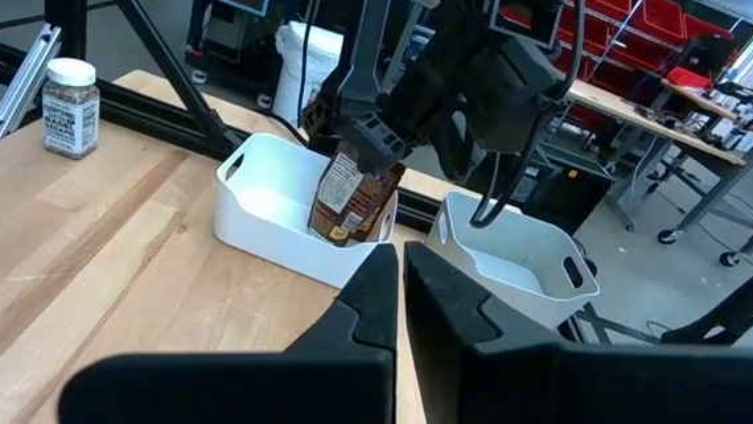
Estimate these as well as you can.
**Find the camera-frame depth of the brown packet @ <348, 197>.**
Its depth is about 45.6 cm.

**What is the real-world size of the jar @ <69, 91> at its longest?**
around 11.2 cm

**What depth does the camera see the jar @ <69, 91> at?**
The camera is 45.5 cm from the jar @ <69, 91>.

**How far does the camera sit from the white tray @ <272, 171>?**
The depth is 57.0 cm.

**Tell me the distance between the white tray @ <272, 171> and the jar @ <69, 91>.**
Best guess: 24.3 cm.

